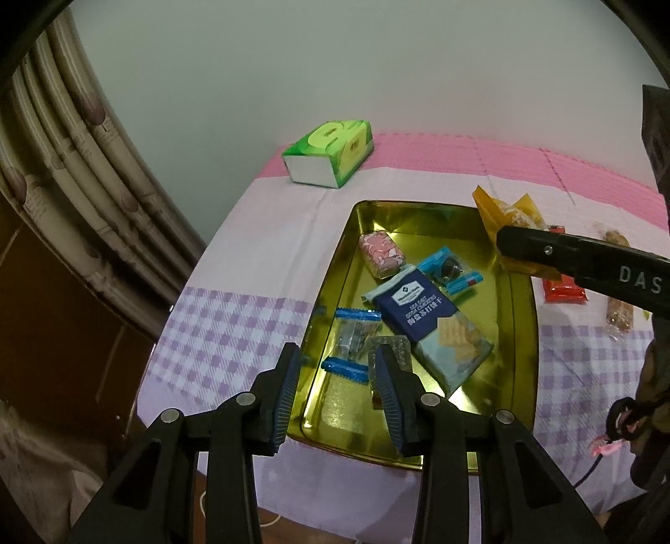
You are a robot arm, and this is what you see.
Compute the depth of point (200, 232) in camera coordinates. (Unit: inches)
~36.0 inches
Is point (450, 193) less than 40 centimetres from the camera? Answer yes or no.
Yes
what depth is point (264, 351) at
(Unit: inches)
~9.6 inches
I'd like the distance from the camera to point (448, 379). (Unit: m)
~0.176 metres
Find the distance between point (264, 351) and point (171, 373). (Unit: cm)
~13.2 centimetres
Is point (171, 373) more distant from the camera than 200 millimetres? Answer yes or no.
Yes
